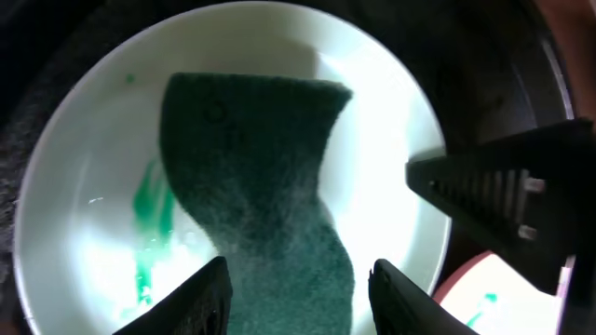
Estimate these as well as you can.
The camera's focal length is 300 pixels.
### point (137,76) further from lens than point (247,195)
No.

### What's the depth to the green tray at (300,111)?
I'd need a view that shows the green tray, and this one doesn't.

